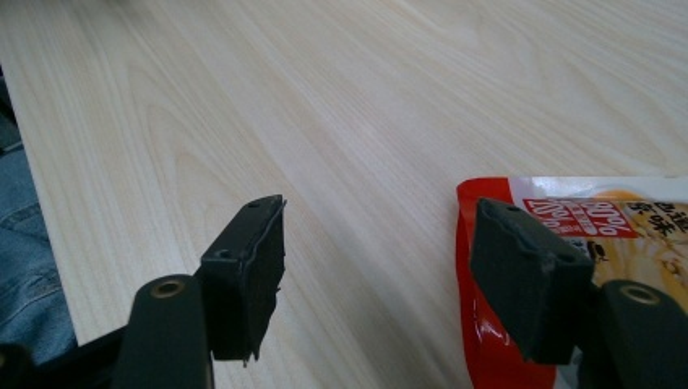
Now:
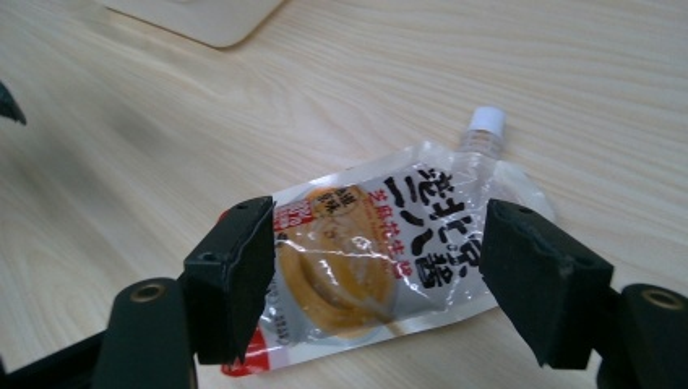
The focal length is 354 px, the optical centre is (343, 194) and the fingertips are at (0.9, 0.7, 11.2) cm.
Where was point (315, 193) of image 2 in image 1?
[615, 197]
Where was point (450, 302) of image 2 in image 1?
out of view
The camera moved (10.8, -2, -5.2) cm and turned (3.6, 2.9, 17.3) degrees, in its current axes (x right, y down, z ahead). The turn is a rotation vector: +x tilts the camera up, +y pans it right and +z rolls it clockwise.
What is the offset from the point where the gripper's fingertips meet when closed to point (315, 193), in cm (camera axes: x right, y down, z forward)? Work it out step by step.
In image 1: (615, 197)
Lens distortion: small
Corrected for the turn = (615, 197) rotated by (-3.6, -2.9, -17.3) degrees = (579, 143)
Parallax in x = 579 - 315 = 264 px
Pixels from centre = 579 - 343 = 236 px
Depth = (focal length × move right - pixels from centre × move ahead) / parallax = (354 × 10.8 - 236 × (-5.2)) / 264 = (3823.2 - (-1227.2)) / 264 = 5050.4 / 264 = 19.1 cm
Right of the camera = (x - centre x) × depth / focal length = (315 - 343) × 19.1 / 354 = -1.5 cm
Down from the camera = (y - centre y) × depth / focal length = (193 - 194) × 19.1 / 354 = -0.1 cm
Offset = (right, down, depth) - fingertips = (-1.5, -0.1, 19.1) - (0.9, 0.7, 11.2) = (-2.4, -0.8, 7.9) cm
Is that point where the fingertips would close? no
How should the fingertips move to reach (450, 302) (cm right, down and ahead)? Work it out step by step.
In image 1: out of view, so can't triangulate
Depth by eye ≈ 15.4 cm
Right of the camera = (x - centre x) × depth / focal length = (450 - 343) × 15.4 / 354 = 4.7 cm
Down from the camera = (y - centre y) × depth / focal length = (302 - 194) × 15.4 / 354 = 4.7 cm
Offset = (right, down, depth) - fingertips = (4.7, 4.7, 15.4) - (0.9, 0.7, 11.2) = (3.8, 4.0, 4.2) cm
Is that point where the fingertips would close? no
